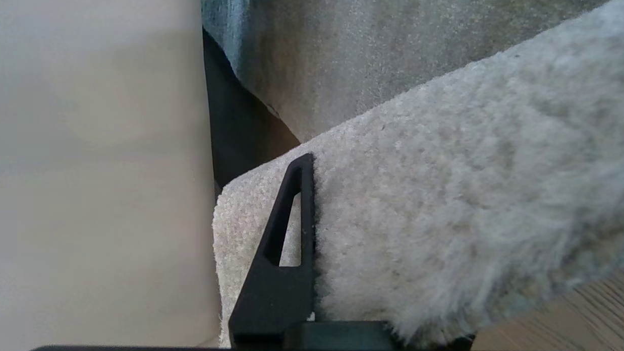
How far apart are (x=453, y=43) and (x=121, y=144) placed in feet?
0.804

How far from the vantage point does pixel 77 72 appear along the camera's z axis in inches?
7.58

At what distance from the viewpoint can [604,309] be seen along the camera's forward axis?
196 millimetres

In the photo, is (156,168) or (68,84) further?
(156,168)

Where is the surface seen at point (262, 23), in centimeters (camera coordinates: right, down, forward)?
(-6.0, -18.5, 39.4)

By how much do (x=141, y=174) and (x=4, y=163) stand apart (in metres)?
0.084

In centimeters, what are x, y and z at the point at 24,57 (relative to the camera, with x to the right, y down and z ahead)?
(-15.6, -6.4, 17.4)

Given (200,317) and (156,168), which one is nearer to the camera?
(156,168)

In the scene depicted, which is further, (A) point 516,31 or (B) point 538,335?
(B) point 538,335

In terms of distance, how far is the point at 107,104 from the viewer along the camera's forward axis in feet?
0.701

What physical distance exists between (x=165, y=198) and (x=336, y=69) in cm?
20.3

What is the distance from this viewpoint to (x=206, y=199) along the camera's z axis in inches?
13.22

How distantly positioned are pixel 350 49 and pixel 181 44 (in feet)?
0.477

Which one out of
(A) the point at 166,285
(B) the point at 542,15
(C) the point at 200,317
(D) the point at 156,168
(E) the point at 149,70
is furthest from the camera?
(C) the point at 200,317

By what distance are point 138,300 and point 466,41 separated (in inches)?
16.34

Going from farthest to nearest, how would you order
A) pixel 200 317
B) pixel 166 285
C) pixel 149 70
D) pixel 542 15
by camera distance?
pixel 200 317 > pixel 166 285 > pixel 149 70 > pixel 542 15

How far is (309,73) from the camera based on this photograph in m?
0.352

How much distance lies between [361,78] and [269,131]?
239 mm

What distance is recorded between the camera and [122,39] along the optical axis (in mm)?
197

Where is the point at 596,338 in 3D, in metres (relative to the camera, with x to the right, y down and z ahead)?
(0.180, 0.103, 0.205)

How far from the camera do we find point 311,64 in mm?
345

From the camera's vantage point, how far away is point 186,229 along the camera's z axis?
1.133ft

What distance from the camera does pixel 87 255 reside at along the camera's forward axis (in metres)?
0.283
